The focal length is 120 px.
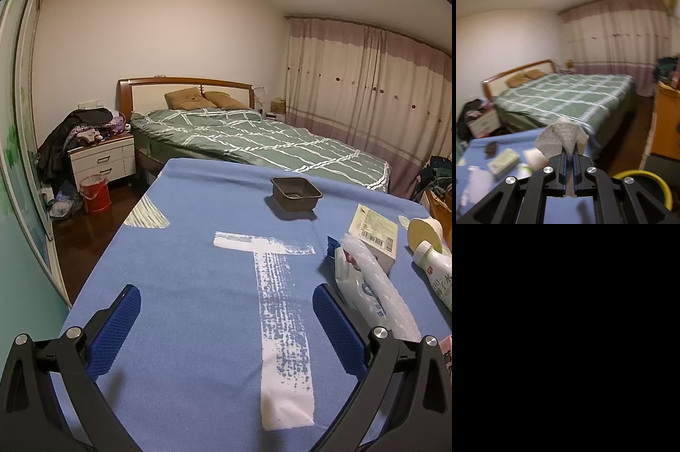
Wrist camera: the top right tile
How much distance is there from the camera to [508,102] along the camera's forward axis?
1.672 meters

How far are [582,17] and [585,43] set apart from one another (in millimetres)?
814

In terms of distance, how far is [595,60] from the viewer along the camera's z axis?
2.897 meters

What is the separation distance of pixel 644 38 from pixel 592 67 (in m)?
1.617

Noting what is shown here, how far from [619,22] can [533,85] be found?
7.999 feet

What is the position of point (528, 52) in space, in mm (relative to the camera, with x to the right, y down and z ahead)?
(-947, -1440, 2535)

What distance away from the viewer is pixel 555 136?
0.122 meters

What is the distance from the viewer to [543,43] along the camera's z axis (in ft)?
9.066

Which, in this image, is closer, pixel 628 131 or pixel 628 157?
pixel 628 157

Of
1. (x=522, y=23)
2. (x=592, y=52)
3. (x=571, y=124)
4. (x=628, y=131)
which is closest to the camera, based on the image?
(x=571, y=124)

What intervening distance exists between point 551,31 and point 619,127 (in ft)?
10.014

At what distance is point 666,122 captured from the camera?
2.153 feet

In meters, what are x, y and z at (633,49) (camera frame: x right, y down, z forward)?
(1.468, -1.441, 2.149)

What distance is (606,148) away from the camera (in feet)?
4.513

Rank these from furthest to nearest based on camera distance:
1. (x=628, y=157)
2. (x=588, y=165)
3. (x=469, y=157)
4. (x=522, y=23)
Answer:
(x=522, y=23) → (x=628, y=157) → (x=469, y=157) → (x=588, y=165)

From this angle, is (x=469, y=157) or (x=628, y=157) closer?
(x=469, y=157)

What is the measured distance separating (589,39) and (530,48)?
1.527 meters

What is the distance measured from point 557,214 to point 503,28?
3.066 meters

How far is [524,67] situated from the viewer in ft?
8.207

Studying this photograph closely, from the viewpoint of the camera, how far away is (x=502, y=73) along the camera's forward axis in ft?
7.080

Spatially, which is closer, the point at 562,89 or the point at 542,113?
the point at 542,113

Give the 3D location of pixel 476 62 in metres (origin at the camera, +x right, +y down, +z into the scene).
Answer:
(-1.803, -1.002, 1.706)

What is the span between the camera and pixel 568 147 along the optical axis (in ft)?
0.363
